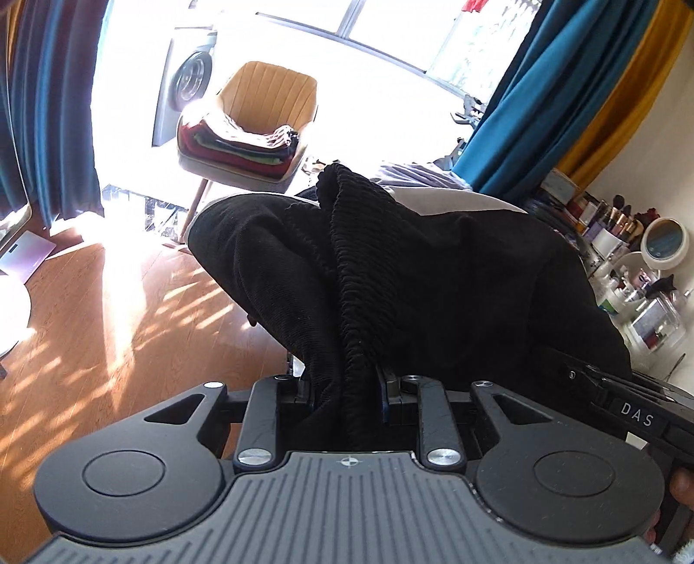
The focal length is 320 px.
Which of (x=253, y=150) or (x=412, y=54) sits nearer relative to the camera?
(x=253, y=150)

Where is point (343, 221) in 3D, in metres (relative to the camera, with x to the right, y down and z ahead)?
(-0.002, -0.028, 0.139)

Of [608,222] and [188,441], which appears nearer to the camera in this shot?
[188,441]

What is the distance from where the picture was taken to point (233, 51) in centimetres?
183.3

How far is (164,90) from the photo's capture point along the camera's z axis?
4.912ft

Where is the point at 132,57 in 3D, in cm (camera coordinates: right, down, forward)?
(-113.1, -119.8, 106.8)

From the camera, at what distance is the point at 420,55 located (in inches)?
78.79

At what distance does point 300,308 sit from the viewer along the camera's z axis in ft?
0.388

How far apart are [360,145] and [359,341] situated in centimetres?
254.0

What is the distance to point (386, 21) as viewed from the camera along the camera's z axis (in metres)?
1.824

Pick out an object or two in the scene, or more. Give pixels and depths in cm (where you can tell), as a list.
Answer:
- folded black garment (433, 277)
- cluttered vanity shelf (630, 243)
- wooden floor (109, 311)
- orange chair (265, 104): 123.8 cm
- ribbed elastic band (351, 260)

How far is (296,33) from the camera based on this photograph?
1.791m

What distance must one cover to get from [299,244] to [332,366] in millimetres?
55

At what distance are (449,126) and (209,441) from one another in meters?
2.639

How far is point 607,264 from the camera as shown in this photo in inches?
29.19

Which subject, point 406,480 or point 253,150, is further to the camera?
point 253,150

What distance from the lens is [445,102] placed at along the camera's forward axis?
211.1 centimetres

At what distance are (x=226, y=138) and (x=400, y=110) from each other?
5.599 ft
